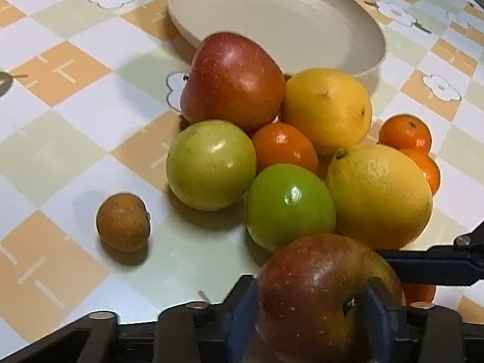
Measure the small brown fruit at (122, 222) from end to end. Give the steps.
True span ≈ 2.8 cm
Endpoints: (122, 192), (122, 252)
Apparent span = 252 - 192 = 60 px
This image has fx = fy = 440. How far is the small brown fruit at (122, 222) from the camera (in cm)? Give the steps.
Distance = focal length × true span / apparent span = 440 × 2.8 / 60 = 20.5 cm
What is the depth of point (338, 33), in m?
0.40
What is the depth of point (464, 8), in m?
0.62
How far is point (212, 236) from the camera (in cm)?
22.7
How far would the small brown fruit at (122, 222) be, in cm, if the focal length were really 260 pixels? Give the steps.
Distance = focal length × true span / apparent span = 260 × 2.8 / 60 = 12.1 cm
